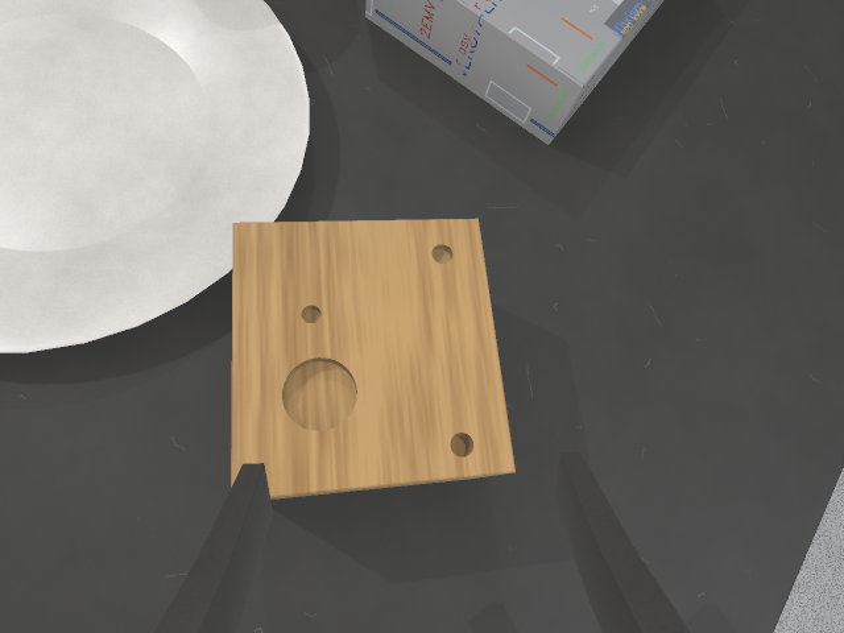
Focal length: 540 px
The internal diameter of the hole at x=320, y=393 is 0.024 m.
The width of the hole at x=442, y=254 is 0.008 m.
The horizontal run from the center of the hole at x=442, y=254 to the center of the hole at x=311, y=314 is 0.052 m.
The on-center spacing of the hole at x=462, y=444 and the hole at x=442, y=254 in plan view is 0.068 m.
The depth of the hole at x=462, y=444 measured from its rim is 0.012 m.
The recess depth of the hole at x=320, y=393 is 0.005 m.
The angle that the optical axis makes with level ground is 70°.
